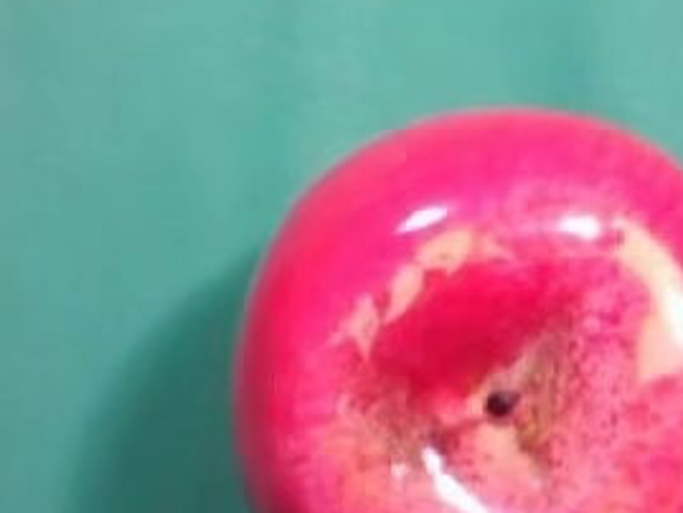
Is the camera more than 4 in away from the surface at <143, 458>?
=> Yep
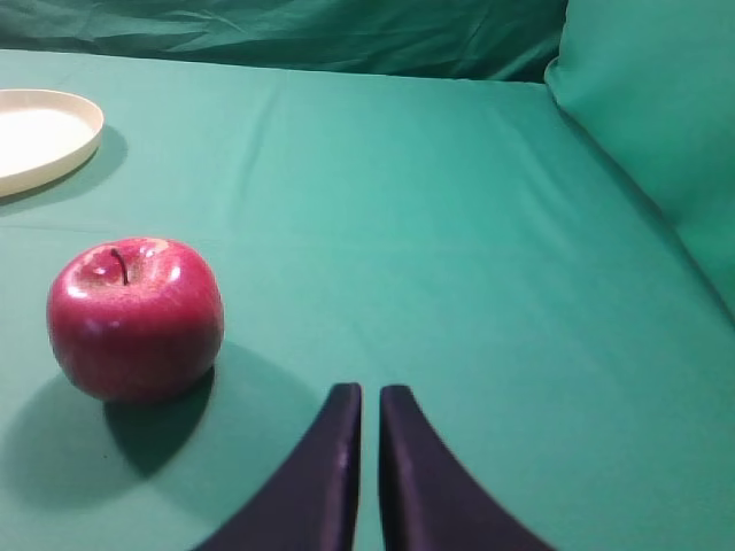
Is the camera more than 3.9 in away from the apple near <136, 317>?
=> Yep
